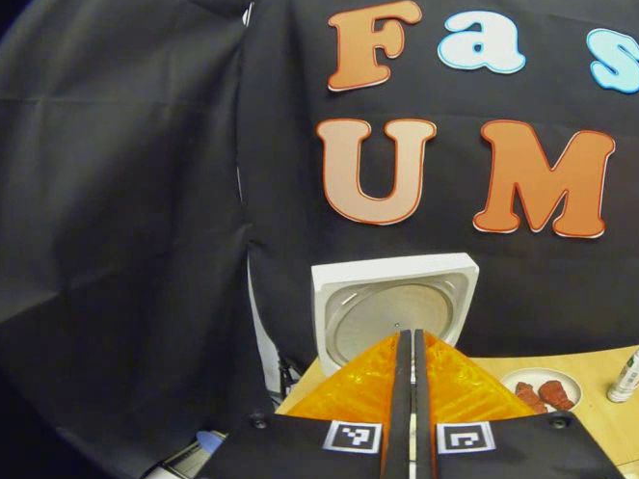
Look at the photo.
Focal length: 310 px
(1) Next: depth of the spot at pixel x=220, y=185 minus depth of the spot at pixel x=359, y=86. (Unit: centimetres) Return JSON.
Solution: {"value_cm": 14.9}
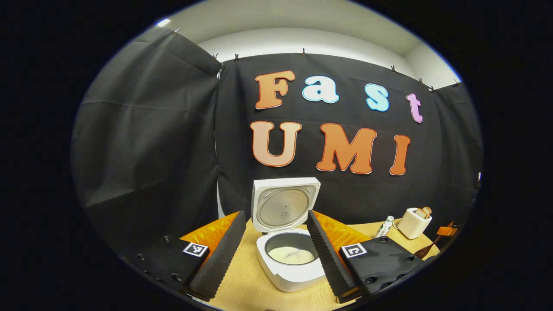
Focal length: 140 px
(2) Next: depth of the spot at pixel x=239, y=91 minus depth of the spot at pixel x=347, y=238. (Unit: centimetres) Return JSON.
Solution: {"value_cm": 77.7}
